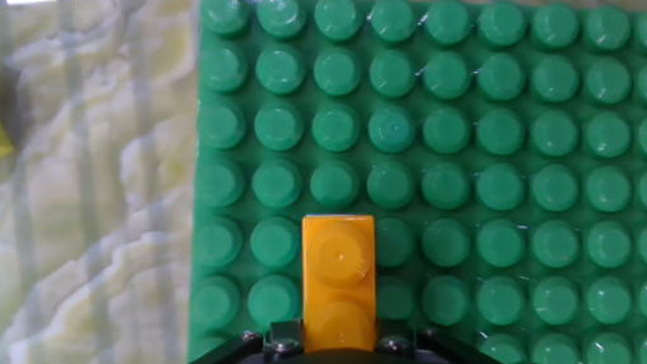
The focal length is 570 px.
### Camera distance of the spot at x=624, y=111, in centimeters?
The spot at x=624, y=111 sits about 25.0 centimetres away.

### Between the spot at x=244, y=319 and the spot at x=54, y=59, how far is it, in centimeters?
Estimated: 25.9 centimetres.

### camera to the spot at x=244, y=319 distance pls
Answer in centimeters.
Close to 19.7 centimetres.

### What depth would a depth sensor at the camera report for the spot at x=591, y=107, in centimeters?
Roughly 24.8 centimetres from the viewpoint.

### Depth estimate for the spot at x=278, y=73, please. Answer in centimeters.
23.5 centimetres.

